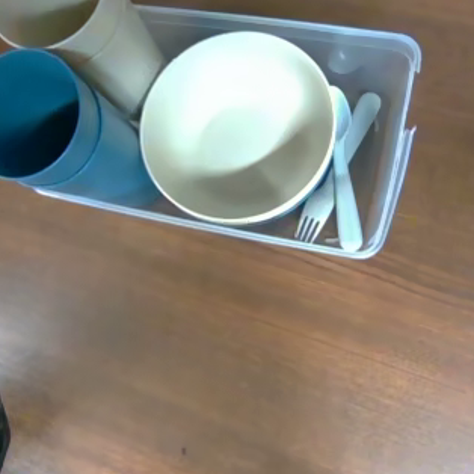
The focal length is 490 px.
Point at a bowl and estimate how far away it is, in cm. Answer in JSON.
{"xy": [236, 120], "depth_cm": 49.1}
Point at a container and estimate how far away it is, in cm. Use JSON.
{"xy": [370, 61], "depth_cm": 43.5}
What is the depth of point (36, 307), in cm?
52.8
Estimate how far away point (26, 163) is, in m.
0.411
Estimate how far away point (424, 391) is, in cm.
44.6
